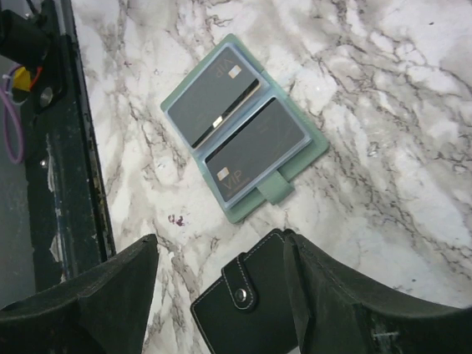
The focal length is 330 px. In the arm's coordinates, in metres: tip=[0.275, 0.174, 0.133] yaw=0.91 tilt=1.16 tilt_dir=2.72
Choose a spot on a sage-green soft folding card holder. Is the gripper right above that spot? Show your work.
Sage-green soft folding card holder: at (274, 189)
Spot straight below the gripper: (304, 256)
Offset right in the picture ≈ -0.018 m
Offset up in the picture ≈ 0.052 m
Picture right, in the arm's axes = (cos(yaw), sin(yaw)) = (cos(0.91), sin(0.91)) = (0.614, 0.790)
Picture up, in the arm's axes = (-sin(yaw), cos(yaw)) = (-0.790, 0.614)
Move = offset right · picture right + offset up · picture up = -0.018 · (0.614, 0.790) + 0.052 · (-0.790, 0.614) = (-0.052, 0.018) m
Goal = tip + move = (0.275, 0.174) + (-0.052, 0.018) = (0.223, 0.192) m
Distance to move = √((-0.052)² + 0.018²) = 0.055 m
Lined up (within 0.02 m)? 0.055 ≥ 0.02, so no
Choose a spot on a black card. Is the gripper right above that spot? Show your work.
Black card: at (270, 134)
Spot straight below the gripper: (304, 256)
Offset right in the picture ≈ -0.018 m
Offset up in the picture ≈ 0.098 m
Picture right, in the arm's axes = (cos(yaw), sin(yaw)) = (cos(0.91), sin(0.91)) = (0.614, 0.790)
Picture up, in the arm's axes = (-sin(yaw), cos(yaw)) = (-0.790, 0.614)
Move = offset right · picture right + offset up · picture up = -0.018 · (0.614, 0.790) + 0.098 · (-0.790, 0.614) = (-0.088, 0.046) m
Goal = tip + move = (0.275, 0.174) + (-0.088, 0.046) = (0.187, 0.220) m
Distance to move = √((-0.088)² + 0.046²) = 0.099 m
Lined up (within 0.02 m)? 0.099 ≥ 0.02, so no
